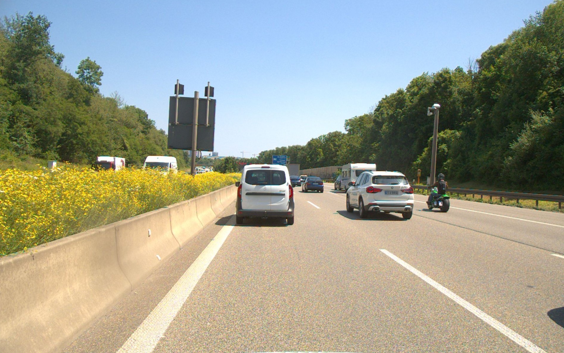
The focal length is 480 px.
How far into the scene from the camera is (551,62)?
1684 inches

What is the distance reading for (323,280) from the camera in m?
7.03

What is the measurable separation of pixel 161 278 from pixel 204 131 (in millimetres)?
12534

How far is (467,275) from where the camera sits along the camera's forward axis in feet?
24.6

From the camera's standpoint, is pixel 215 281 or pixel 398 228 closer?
pixel 215 281

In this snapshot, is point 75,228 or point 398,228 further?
point 398,228

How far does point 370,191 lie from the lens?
1664 cm

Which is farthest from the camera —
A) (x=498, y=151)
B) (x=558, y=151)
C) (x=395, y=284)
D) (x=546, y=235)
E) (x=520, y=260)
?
(x=498, y=151)

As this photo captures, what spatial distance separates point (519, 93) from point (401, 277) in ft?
155

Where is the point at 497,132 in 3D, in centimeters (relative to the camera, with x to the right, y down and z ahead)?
(2453, -474, 5445)

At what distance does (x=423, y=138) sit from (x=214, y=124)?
62.7 meters

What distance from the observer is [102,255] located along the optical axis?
5576 millimetres

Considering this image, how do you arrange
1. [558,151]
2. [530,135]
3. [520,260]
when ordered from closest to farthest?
[520,260] → [558,151] → [530,135]

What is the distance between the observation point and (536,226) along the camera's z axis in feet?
49.2

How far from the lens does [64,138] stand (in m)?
73.9

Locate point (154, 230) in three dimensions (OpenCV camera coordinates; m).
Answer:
(-2.16, 0.86, 8.12)

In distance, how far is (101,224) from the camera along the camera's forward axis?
590cm

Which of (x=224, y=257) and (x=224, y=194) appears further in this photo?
(x=224, y=194)

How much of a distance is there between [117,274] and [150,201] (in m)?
3.18

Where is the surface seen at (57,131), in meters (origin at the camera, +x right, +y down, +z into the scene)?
(-33.94, -6.46, 72.63)

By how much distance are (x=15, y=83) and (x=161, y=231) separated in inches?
3014

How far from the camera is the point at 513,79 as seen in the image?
150ft

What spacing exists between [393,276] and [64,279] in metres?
4.69
